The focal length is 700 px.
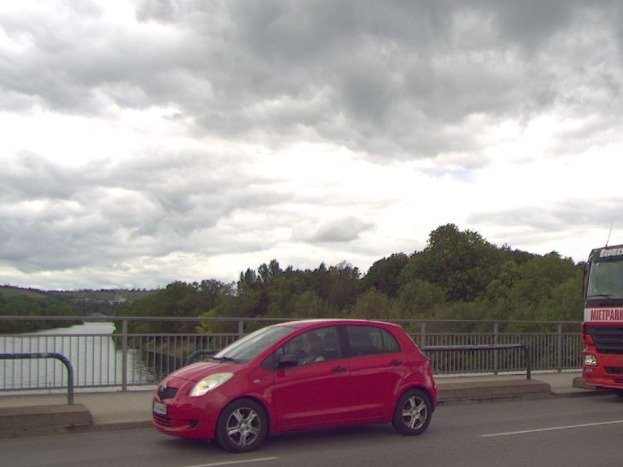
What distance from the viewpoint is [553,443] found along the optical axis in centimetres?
754

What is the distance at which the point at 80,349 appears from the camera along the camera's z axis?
40.5 ft

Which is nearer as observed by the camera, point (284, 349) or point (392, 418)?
point (284, 349)

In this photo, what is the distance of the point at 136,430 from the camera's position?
8973 millimetres

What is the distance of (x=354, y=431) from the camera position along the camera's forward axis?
8.68 meters

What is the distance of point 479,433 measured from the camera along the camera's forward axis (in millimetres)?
8323

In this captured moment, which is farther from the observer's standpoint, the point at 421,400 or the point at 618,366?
the point at 618,366

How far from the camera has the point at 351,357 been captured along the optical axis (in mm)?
8693

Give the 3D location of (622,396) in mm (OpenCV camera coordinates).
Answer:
(5634, 2838, 12371)

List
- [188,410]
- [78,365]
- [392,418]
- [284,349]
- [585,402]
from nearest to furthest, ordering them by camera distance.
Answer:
[188,410], [284,349], [392,418], [585,402], [78,365]

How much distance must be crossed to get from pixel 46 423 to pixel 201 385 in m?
2.77

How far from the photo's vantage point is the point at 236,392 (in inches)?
315

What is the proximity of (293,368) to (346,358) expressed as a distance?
75 centimetres

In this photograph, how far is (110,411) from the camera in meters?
9.92

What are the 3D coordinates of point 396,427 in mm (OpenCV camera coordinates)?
(1118, 2439, 8988)

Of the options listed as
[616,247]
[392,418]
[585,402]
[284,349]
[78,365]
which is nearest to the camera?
[284,349]

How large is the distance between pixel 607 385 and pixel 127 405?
397 inches

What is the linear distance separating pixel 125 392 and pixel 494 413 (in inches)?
237

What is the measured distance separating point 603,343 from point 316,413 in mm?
7316

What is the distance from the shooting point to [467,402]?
39.0 ft

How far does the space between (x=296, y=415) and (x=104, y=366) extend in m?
5.54

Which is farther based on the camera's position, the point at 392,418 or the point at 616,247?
the point at 616,247

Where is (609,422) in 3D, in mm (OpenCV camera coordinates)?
(4024, 2448, 9218)
